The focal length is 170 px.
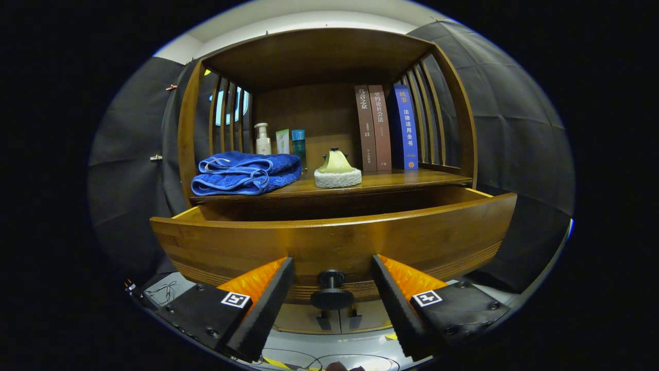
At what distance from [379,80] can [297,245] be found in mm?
647

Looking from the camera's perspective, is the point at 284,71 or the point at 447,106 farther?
the point at 447,106

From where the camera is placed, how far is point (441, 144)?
30.8 centimetres

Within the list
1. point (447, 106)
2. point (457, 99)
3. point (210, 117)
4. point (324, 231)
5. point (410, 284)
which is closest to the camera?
point (410, 284)

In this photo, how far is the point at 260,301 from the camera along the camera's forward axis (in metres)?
0.068

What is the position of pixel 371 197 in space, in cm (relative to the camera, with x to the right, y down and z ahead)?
(6.5, 1.0, 28.2)

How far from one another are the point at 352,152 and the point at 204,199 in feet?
1.544

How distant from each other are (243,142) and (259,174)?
34.9cm

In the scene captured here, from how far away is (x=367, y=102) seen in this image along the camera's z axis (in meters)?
0.363

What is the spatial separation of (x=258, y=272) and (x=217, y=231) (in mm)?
69

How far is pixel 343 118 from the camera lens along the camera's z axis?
20.74 inches

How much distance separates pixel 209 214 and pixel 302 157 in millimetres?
306

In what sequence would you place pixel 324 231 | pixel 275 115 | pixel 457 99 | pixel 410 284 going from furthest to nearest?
pixel 275 115 > pixel 457 99 > pixel 324 231 > pixel 410 284

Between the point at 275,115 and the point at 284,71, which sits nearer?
the point at 284,71

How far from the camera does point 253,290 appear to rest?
80mm

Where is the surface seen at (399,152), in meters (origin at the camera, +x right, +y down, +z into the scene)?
(0.172, -0.119, 0.405)

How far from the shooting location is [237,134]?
42.2 cm

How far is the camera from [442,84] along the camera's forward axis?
2.015ft

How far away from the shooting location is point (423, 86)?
31.3 centimetres

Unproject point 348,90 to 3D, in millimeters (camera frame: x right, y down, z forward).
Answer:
(52, -420, 499)

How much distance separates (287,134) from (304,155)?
0.089m

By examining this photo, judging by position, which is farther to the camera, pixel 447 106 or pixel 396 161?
pixel 447 106

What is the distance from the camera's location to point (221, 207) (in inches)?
10.55
